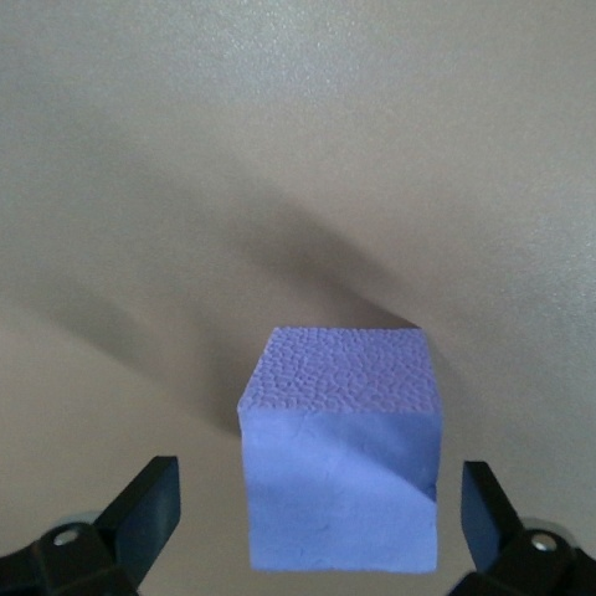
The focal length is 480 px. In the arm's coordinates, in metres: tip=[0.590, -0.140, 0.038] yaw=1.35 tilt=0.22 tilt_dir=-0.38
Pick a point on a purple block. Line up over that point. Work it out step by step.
Purple block: pixel (340, 460)
Spot straight below the gripper: (321, 485)
Gap right in the image ≈ 0.008 m
Gap up in the image ≈ 0.022 m
Image right, in the arm's axes = (cos(yaw), sin(yaw)) = (cos(1.35), sin(1.35)) = (0.219, 0.976)
Image up, in the arm's axes = (-sin(yaw), cos(yaw)) = (-0.976, 0.219)
Move = gap right * image right + gap up * image up = 0.008 * (0.219, 0.976) + 0.022 * (-0.976, 0.219) = (-0.020, 0.013) m
Target = tip + move = (0.590, -0.140) + (-0.020, 0.013) = (0.570, -0.127) m
Length of the move = sqrt((-0.020)^2 + 0.013^2) = 0.024 m
Lined up before moving (within 0.02 m)? 0.024 >= 0.02, so no
